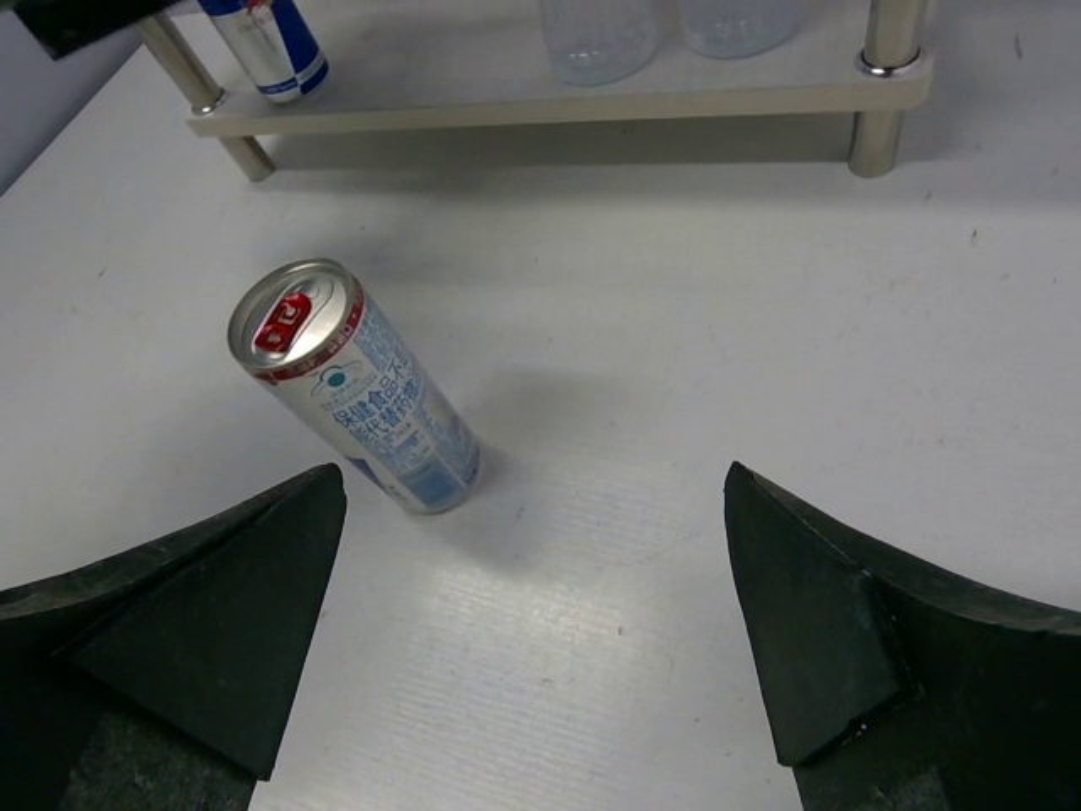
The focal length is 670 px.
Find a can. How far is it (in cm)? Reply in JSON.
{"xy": [309, 333], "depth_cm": 23.5}
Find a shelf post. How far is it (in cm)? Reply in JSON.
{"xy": [162, 41], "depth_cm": 44.6}
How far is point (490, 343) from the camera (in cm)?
38.5
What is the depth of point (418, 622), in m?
0.309
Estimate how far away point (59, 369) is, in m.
0.481
